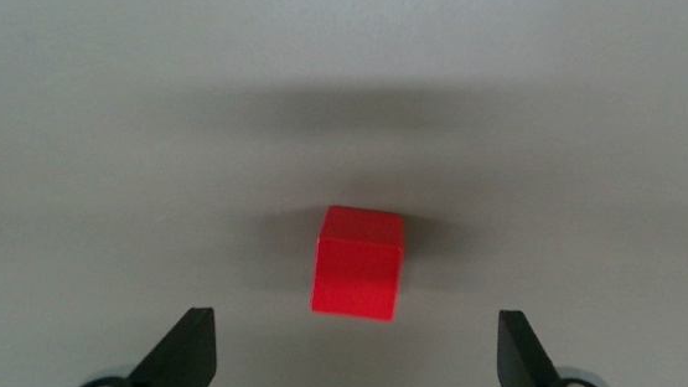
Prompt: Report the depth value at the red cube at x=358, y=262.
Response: 10.9 inches

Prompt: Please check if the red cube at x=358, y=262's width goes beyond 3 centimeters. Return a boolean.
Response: True

